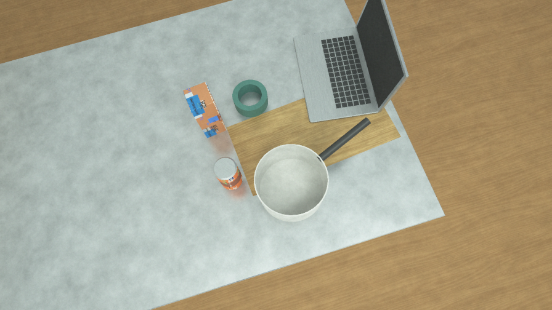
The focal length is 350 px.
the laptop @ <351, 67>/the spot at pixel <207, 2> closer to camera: The laptop @ <351, 67>.
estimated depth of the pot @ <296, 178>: 1052 mm.
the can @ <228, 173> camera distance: 943 mm.
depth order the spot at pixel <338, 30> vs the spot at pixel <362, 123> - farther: The spot at pixel <338, 30>.
